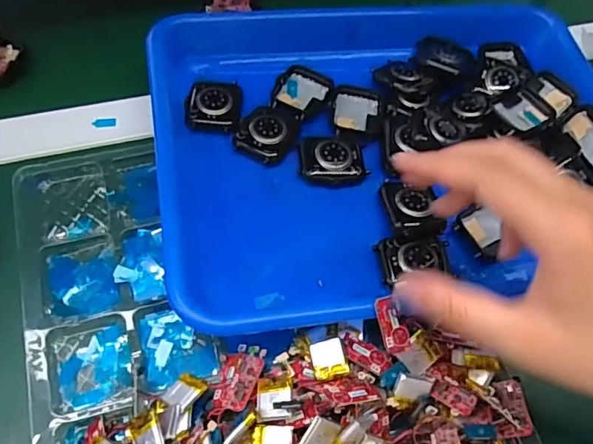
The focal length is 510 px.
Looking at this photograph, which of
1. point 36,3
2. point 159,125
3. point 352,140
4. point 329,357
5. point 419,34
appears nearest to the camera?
point 329,357

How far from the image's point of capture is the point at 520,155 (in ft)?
0.754

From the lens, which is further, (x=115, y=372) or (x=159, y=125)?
(x=159, y=125)

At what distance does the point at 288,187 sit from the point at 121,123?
13.9 centimetres

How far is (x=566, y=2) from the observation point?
91.1 centimetres

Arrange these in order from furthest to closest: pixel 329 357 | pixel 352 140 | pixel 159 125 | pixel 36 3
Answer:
1. pixel 36 3
2. pixel 352 140
3. pixel 159 125
4. pixel 329 357

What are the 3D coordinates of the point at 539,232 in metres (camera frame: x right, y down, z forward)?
(0.096, 0.004, 0.205)

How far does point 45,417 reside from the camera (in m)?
0.263

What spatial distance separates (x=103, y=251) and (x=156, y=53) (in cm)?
13.7

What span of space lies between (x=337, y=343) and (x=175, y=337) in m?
0.096

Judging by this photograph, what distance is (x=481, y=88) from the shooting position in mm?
391

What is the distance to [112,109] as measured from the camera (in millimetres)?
377

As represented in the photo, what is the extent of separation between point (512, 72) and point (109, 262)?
0.316 meters

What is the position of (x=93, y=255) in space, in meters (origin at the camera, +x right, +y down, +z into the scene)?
(-0.128, 0.021, 0.318)

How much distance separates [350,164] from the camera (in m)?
0.336

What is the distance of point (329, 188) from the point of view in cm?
33.2

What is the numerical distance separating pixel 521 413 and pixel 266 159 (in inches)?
8.29

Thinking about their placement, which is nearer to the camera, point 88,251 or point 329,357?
point 329,357

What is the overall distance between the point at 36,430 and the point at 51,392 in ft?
0.070

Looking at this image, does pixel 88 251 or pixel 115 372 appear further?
pixel 88 251

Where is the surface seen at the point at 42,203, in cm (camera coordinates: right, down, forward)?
(-16.4, -1.2, 32.9)

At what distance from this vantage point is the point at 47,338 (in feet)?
0.932

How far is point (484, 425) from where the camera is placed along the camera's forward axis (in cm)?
26.9
